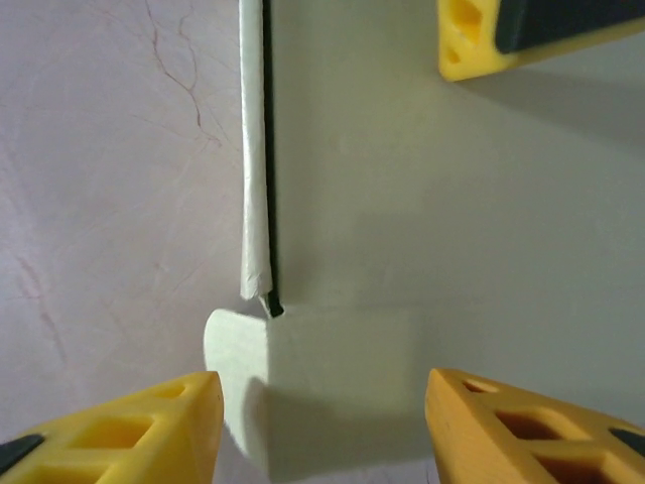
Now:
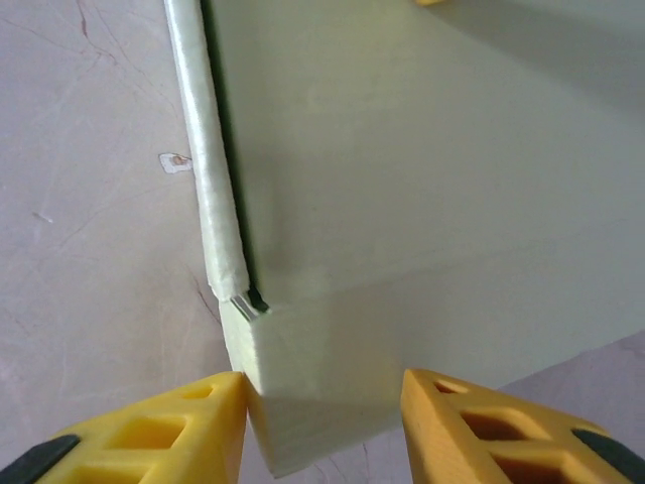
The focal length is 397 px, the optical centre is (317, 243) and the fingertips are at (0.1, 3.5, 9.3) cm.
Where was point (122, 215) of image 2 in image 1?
[221, 265]
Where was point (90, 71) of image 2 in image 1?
[201, 152]
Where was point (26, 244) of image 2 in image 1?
[149, 288]
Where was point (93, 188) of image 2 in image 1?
[199, 243]
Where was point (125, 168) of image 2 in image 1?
[225, 227]
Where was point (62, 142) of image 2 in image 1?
[179, 208]
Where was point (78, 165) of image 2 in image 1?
[189, 225]
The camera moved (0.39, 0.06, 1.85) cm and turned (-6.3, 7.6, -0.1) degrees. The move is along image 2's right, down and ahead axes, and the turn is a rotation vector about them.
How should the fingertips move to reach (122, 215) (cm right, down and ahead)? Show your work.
Match in image 1: (221, 265)
Lens distortion: small
Without the rotation = (221, 265) rotated by (6.3, -7.6, 0.1) degrees = (163, 221)
Shift in x = 163 − 122 = 41 px
Pixels from centre = 163 − 317 = -154 px
Depth = (focal length × move right − pixels from centre × move ahead) / shift = (397 × 0.39 − (-154) × 1.85) / 41 = (154.83 − (-284.9)) / 41 = 439.73 / 41 = 10.7 cm
Right of the camera = (x − centre x) × depth / focal length = (122 − 317) × 10.7 / 397 = -5.3 cm
Down from the camera = (y − centre y) × depth / focal length = (215 − 243) × 10.7 / 397 = -0.8 cm
From the fingertips = (right, down, depth) − fingertips = (-5.3, -0.8, 10.7) − (0.1, 3.5, 9.3) = (-5.4, -4.3, 1.4) cm
Between the fingers? no
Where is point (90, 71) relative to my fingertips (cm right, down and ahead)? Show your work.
Match in image 1: (201, 152)
Lens distortion: too large to triangulate
Depth ≈ 9.9 cm
Right of the camera = (x − centre x) × depth / focal length = (90 − 317) × 9.9 / 397 = -5.7 cm
Down from the camera = (y − centre y) × depth / focal length = (71 − 243) × 9.9 / 397 = -4.3 cm
From the fingertips = (right, down, depth) − fingertips = (-5.7, -4.3, 9.9) − (0.1, 3.5, 9.3) = (-5.8, -7.8, 0.6) cm
Between the fingers? no
